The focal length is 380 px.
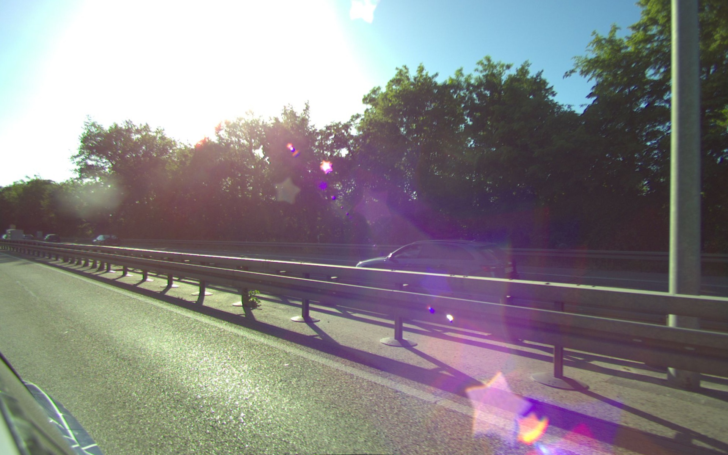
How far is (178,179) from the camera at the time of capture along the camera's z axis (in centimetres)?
4827

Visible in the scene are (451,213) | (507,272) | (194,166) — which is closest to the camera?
(507,272)

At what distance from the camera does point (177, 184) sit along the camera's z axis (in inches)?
1767

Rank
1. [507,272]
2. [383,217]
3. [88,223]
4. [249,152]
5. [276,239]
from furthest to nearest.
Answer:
[88,223] → [249,152] → [276,239] → [383,217] → [507,272]

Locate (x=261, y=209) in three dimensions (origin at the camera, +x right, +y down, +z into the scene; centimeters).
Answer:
(-941, -154, 3653)

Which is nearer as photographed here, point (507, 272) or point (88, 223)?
point (507, 272)

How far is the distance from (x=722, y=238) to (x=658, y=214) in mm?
2170

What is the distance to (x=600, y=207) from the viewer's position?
683 inches

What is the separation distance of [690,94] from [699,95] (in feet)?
0.29

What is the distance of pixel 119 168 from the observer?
57318mm

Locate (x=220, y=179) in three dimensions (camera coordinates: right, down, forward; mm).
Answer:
(-14071, -4619, 38751)

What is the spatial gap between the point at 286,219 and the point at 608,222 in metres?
23.3

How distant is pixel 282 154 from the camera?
31698 mm

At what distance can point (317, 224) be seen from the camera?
108 ft

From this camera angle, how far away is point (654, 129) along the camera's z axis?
1626cm

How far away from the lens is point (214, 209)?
133 feet

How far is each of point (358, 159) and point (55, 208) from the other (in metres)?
79.4

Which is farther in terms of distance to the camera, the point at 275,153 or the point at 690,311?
the point at 275,153

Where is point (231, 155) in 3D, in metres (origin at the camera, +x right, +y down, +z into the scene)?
(-13.37, -7.24, 39.85)

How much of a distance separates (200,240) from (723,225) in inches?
1726

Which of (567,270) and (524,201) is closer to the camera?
(567,270)

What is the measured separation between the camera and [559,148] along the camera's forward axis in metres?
16.7

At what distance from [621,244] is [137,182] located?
63.1 meters
